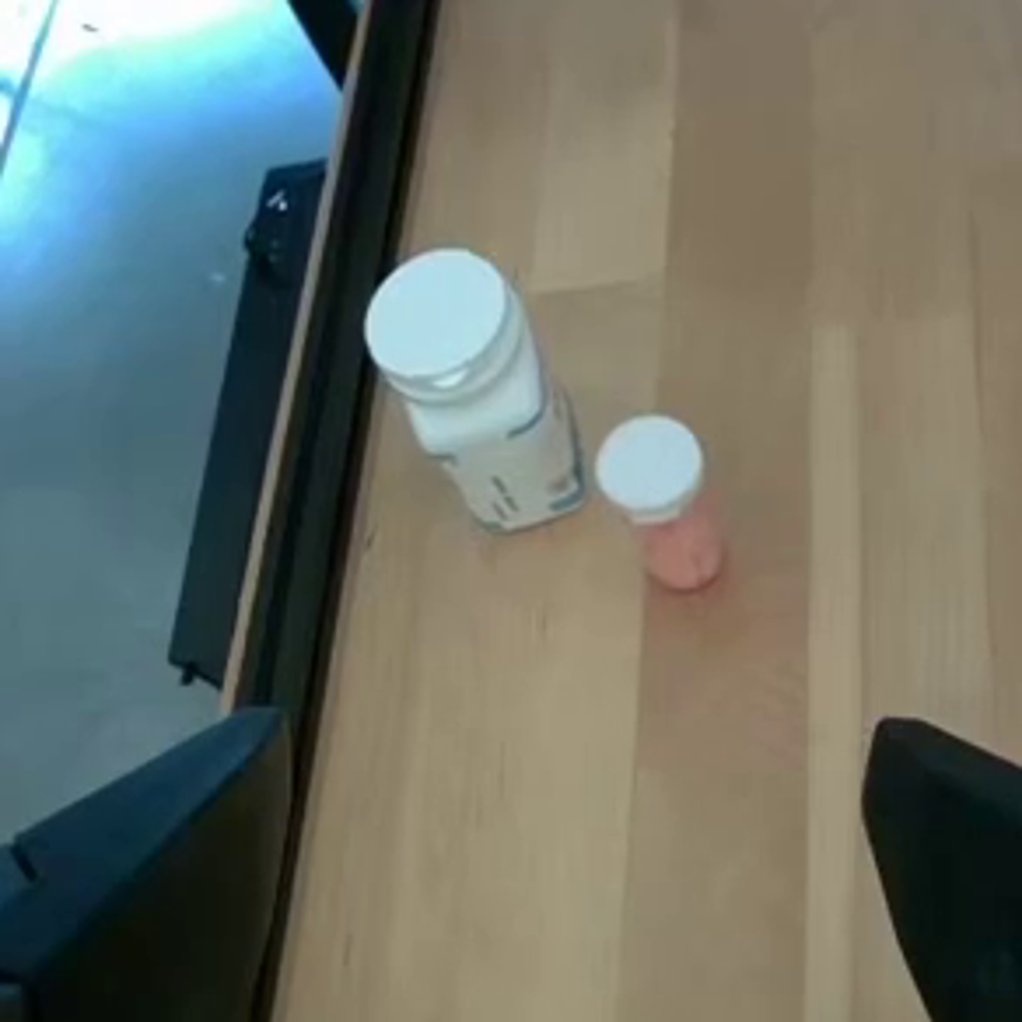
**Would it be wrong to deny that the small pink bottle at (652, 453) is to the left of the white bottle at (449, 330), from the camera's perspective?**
no

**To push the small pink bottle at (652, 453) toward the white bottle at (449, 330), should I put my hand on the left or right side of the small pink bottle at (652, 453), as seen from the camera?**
right

